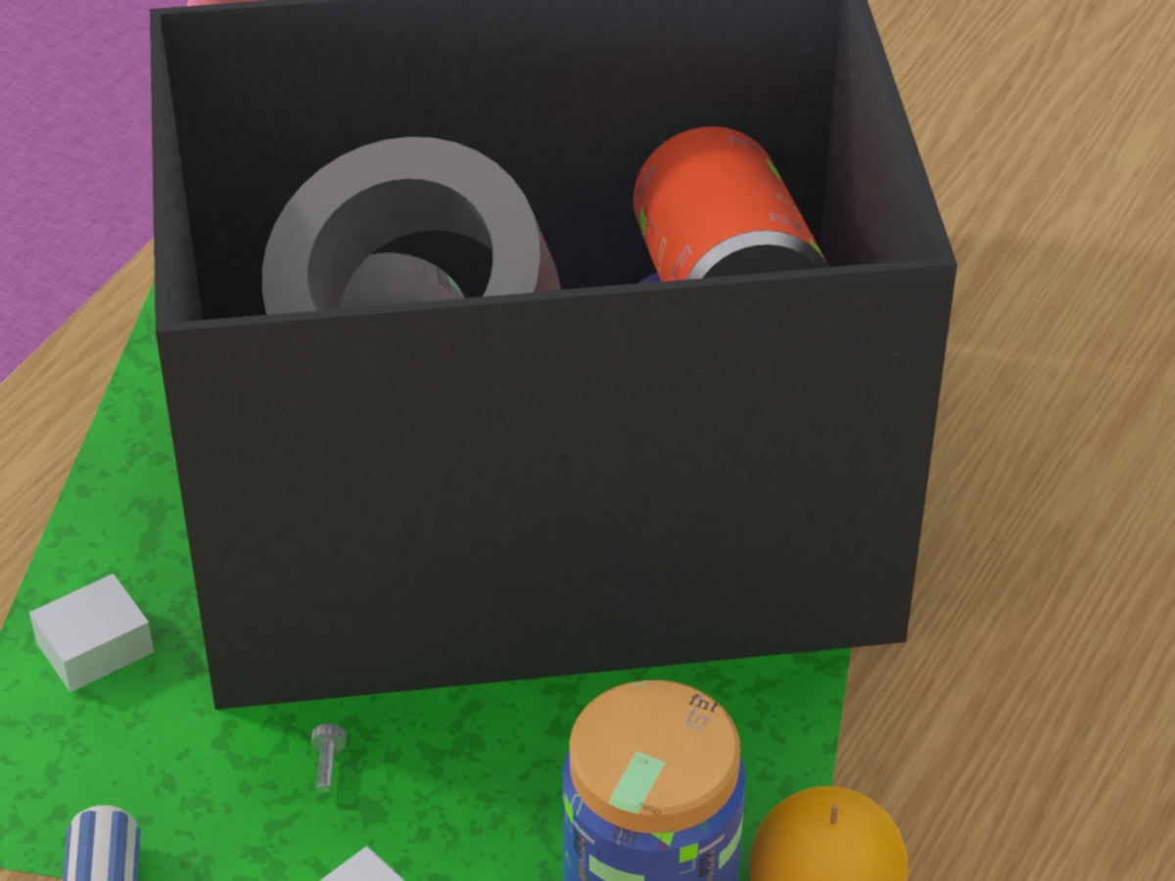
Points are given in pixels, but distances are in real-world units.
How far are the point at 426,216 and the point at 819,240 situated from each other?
0.746 ft

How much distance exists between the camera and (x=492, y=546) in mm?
1070

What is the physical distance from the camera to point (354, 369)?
990mm

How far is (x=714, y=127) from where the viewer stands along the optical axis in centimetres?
116.4

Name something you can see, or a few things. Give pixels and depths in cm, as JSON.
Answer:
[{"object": "jar", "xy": [653, 788], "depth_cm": 96.1}, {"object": "block", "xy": [91, 632], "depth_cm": 112.4}]

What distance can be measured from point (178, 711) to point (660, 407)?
25.8cm

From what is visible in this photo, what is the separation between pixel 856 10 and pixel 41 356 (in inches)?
17.11

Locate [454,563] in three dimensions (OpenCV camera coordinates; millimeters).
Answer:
(-54, 50, 1074)

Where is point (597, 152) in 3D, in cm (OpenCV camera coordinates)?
(0.5, -13.0, 118.3)

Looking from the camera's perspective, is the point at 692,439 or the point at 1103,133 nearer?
the point at 692,439

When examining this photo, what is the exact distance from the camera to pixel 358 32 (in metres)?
1.12

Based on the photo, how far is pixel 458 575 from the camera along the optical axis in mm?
1079

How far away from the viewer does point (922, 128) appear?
1398mm

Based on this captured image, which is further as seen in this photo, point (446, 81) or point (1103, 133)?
point (1103, 133)

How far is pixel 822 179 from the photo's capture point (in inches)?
47.70

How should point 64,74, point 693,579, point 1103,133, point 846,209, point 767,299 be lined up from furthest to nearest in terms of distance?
point 64,74 > point 1103,133 > point 846,209 > point 693,579 > point 767,299

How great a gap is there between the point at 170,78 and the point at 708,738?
377mm

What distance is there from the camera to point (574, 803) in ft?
3.21
